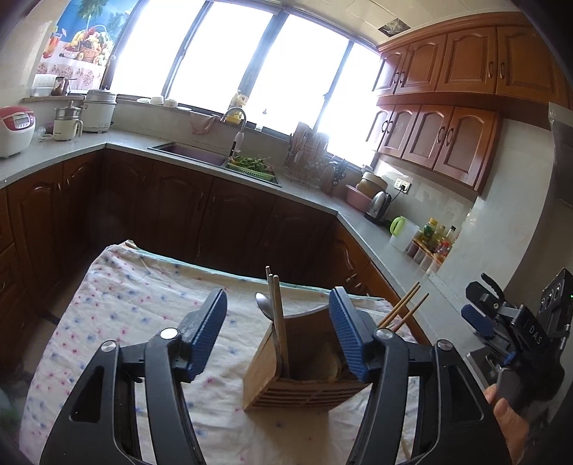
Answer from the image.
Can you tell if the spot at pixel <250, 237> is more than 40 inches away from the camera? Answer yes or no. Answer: Yes.
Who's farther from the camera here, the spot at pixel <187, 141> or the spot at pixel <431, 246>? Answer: spot at pixel <187, 141>
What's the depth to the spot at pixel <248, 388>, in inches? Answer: 9.5
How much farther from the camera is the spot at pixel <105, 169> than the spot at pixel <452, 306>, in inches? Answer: 12.0
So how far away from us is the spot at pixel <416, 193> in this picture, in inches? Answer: 51.8
